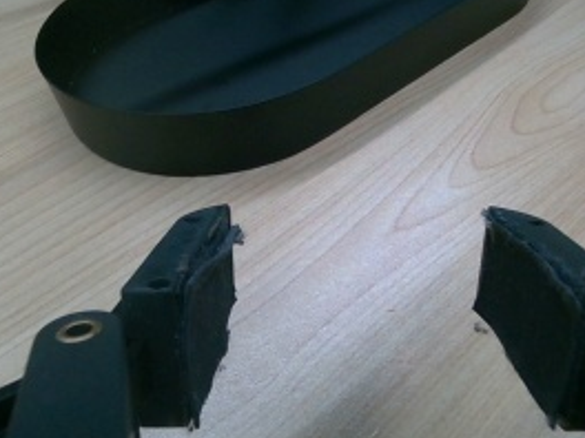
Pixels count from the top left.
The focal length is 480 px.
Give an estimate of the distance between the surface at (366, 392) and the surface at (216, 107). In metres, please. 0.145 m
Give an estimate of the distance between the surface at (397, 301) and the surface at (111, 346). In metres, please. 0.103 m
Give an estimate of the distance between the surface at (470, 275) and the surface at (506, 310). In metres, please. 0.066 m
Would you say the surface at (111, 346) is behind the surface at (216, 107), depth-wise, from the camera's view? no
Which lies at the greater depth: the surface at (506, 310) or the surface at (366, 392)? the surface at (366, 392)
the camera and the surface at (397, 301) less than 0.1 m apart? no
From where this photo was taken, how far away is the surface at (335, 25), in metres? 0.265 m
